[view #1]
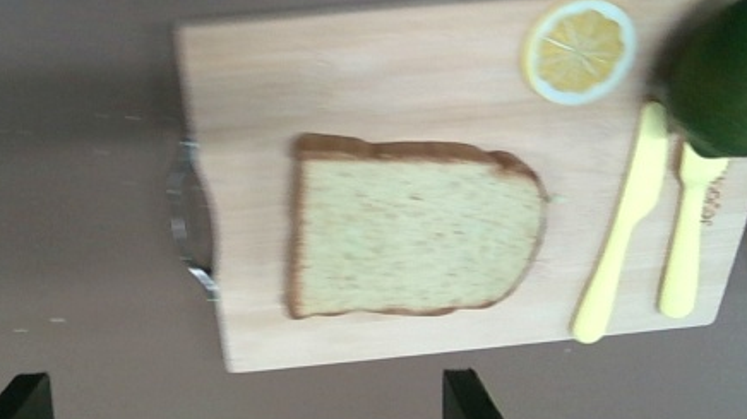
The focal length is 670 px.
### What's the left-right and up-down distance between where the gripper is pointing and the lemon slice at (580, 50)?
162 mm to the right and 85 mm up

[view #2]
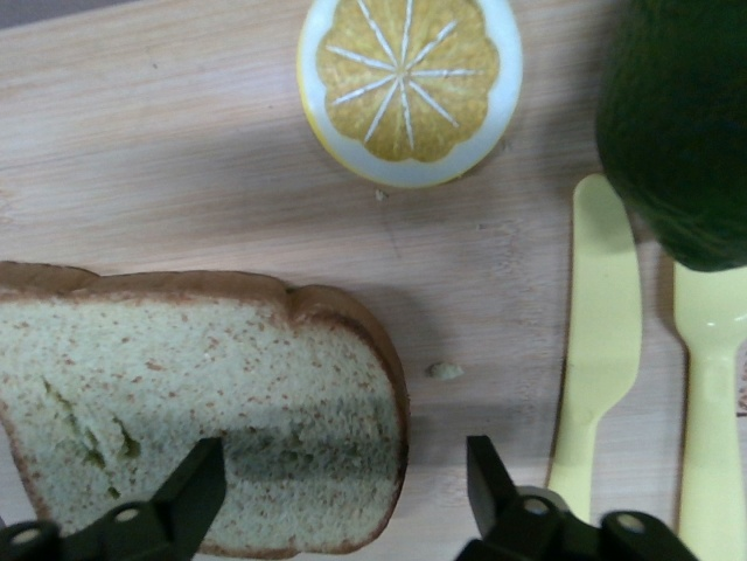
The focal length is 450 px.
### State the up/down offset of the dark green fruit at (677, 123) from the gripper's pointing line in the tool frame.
96 mm up

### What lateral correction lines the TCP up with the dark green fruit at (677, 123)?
62 mm to the right

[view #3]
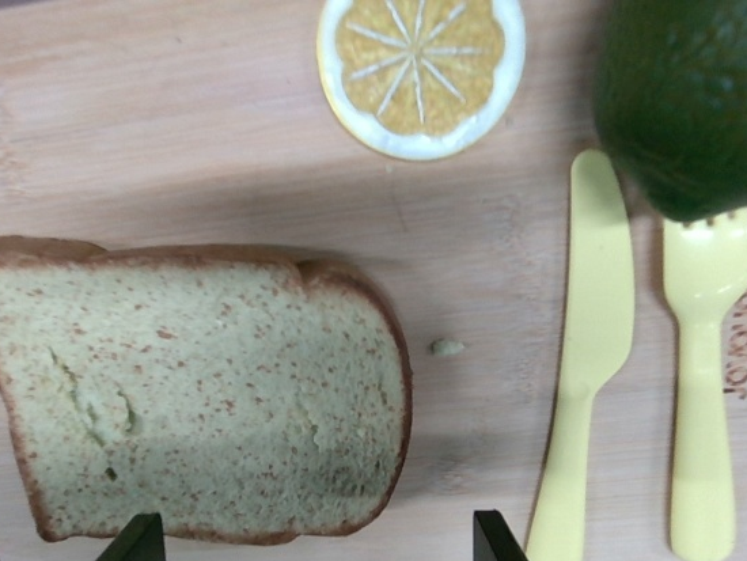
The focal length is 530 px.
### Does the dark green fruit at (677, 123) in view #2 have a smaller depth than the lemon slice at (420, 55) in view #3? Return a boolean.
true

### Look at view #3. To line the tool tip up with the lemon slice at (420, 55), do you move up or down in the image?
up

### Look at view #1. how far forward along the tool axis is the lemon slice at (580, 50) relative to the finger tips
191 mm

